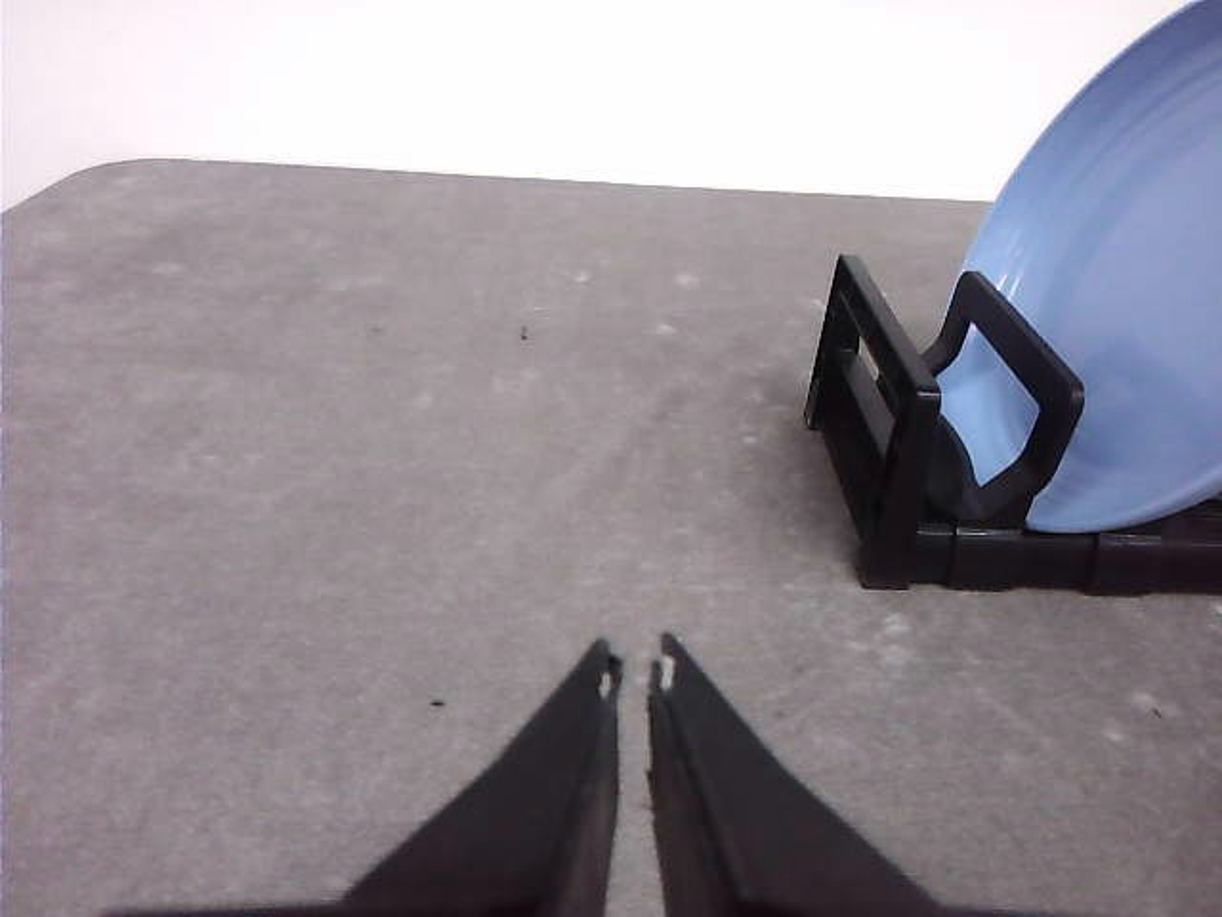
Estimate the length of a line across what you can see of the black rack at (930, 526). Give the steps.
Actual span ≈ 9.9 cm
Opposite edges: (1011, 587), (1018, 314)
Apparent span = √((1018 − 1011)² + (587 − 314)²) = 273 px
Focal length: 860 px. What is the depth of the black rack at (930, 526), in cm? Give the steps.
Distance = focal length × actual span / apparent span = 860 × 9.9 / 273 = 31.2 cm
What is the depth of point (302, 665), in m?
0.263
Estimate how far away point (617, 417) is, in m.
0.397
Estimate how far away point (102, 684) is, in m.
0.252
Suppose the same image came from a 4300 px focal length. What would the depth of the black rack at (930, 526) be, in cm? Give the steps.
Distance = focal length × actual span / apparent span = 4300 × 9.9 / 273 = 155.9 cm
